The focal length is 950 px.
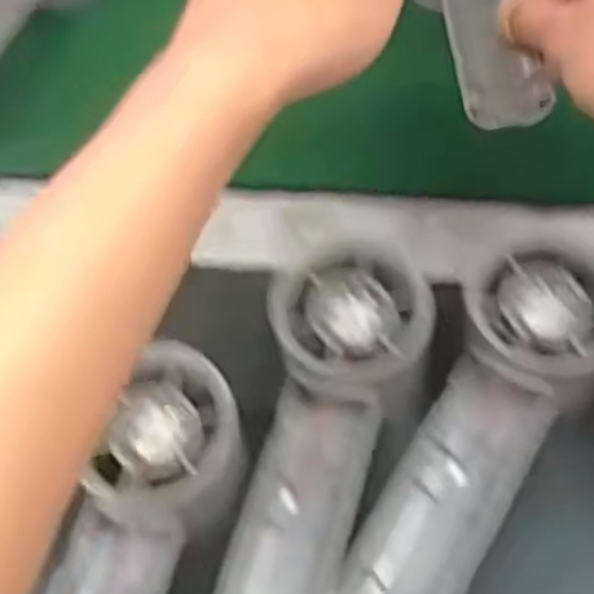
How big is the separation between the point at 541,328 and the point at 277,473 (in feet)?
0.357

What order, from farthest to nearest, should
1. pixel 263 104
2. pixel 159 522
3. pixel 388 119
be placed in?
1. pixel 388 119
2. pixel 159 522
3. pixel 263 104

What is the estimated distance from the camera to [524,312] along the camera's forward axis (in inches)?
13.91

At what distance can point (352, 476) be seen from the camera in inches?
13.52

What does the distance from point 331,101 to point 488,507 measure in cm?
20.2

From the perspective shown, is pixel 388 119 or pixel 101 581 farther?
pixel 388 119

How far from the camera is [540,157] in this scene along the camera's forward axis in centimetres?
42.7

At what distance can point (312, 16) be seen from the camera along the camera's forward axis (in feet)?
0.887

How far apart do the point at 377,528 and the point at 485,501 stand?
0.039 meters

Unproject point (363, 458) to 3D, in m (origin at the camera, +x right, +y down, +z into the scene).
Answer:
(0.024, 0.057, 0.345)

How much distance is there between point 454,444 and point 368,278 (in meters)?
0.068

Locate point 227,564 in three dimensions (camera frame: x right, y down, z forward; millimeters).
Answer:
(-23, 90, 335)

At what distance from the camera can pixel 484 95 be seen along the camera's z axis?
1.171 feet

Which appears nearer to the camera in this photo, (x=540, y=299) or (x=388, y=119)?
(x=540, y=299)

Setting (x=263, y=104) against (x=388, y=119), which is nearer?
(x=263, y=104)

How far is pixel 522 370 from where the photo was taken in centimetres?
34.4

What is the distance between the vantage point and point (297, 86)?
27.1cm

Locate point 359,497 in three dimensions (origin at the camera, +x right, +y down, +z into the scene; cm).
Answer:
(2.2, 6.9, 34.0)

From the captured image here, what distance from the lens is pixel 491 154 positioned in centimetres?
43.5

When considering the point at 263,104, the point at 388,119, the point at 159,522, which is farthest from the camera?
the point at 388,119

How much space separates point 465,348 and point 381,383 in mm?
37

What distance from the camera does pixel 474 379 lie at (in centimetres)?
36.1

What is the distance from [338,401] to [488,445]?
0.056 m
